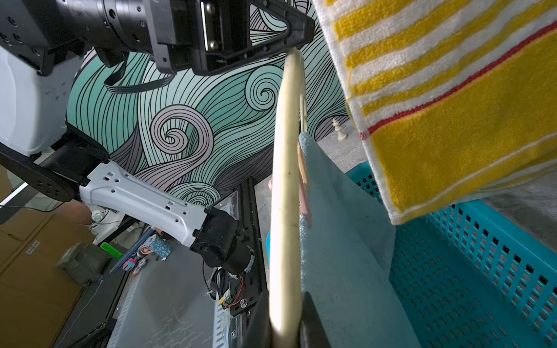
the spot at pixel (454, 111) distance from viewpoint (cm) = 15.5
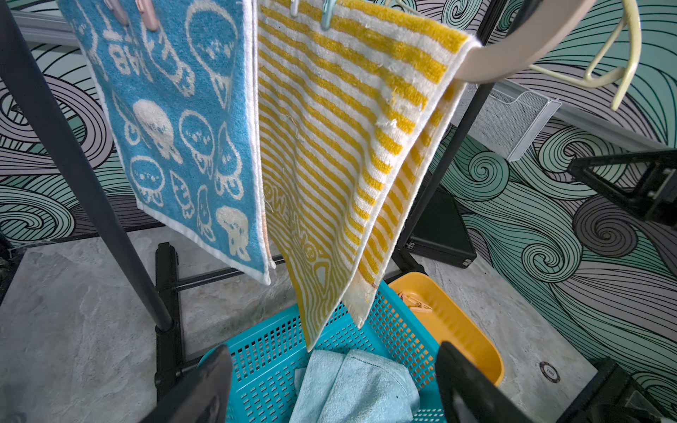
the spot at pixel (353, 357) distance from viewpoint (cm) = 43.5
